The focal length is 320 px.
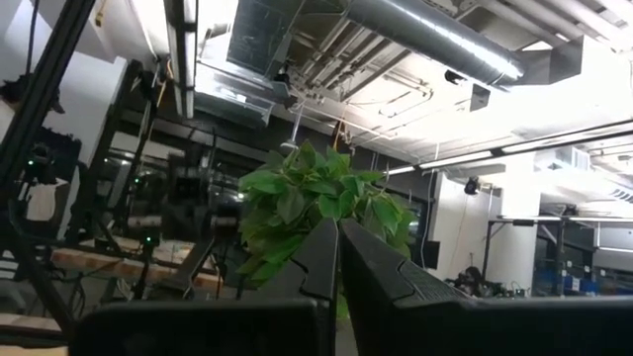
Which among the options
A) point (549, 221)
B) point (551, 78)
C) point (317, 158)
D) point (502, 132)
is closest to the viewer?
point (317, 158)

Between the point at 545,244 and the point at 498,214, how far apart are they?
2.349 ft

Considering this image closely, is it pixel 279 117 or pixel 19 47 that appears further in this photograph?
pixel 279 117

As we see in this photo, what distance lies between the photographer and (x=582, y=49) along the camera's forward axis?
2.428 metres

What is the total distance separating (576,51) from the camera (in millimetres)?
2454

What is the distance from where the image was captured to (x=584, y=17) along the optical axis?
2.287 metres

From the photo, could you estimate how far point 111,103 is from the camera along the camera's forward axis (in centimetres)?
357.6

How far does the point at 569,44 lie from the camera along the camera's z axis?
8.272 ft

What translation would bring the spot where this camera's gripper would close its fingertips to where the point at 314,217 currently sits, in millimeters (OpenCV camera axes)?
(-11, 21, 209)

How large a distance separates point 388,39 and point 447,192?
3268 mm

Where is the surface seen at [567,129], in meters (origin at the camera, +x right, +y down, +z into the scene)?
(2.681, -0.505, 3.391)

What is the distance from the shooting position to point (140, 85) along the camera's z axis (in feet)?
12.298

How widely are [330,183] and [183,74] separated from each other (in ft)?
13.084

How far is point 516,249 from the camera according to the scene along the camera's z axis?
4.628 m

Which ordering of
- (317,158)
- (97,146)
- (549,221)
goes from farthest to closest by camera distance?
(549,221), (97,146), (317,158)

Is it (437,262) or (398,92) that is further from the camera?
(437,262)

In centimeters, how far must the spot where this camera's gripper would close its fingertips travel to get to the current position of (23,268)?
77.1

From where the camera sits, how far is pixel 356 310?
0.084m

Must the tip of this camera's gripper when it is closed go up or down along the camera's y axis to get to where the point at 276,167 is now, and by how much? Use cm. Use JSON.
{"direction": "up", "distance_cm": 2.9}

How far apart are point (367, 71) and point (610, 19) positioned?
6.958 feet

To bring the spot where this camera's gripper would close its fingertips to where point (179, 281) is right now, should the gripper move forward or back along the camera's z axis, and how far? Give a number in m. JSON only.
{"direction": "forward", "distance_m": 0.572}

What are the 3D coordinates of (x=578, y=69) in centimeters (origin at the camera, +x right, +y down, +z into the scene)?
(198.7, -80.6, 241.0)

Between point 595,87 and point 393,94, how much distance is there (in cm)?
191.3

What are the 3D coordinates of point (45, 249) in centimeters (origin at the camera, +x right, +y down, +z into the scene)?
(-129.3, 35.2, 153.9)

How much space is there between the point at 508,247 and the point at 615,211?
151.2 cm

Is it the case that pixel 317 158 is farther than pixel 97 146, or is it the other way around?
pixel 97 146

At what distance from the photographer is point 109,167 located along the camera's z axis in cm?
352.5
